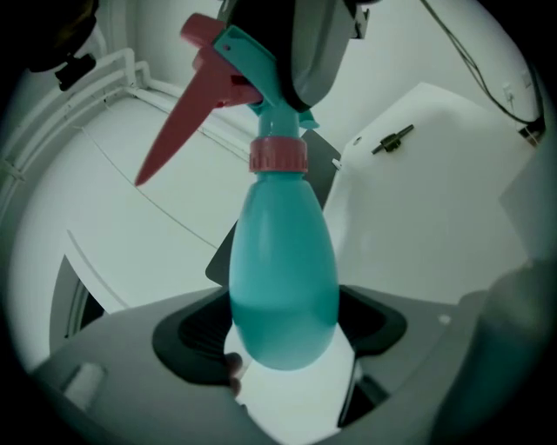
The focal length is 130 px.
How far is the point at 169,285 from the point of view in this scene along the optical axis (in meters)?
0.411

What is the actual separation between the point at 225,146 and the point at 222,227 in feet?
1.633

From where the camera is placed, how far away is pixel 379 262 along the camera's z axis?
0.200 metres

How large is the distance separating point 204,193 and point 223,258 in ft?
1.384

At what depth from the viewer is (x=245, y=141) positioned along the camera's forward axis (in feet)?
2.555

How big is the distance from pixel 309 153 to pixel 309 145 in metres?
0.052

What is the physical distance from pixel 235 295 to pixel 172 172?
2.545ft

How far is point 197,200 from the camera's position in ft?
1.850

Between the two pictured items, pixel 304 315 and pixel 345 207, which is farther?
pixel 345 207

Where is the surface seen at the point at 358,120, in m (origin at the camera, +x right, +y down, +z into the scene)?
(0.455, -0.595, 0.587)

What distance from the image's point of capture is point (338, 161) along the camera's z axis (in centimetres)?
60.2

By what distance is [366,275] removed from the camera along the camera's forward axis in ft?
0.676

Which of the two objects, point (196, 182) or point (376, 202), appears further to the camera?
point (196, 182)

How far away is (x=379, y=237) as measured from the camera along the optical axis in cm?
22.8

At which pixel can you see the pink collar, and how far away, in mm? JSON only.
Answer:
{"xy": [279, 158], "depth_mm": 56}

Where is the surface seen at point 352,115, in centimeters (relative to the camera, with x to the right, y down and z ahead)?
(41.5, -62.0, 57.9)

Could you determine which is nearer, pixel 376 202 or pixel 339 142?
pixel 376 202

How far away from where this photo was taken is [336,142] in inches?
29.66
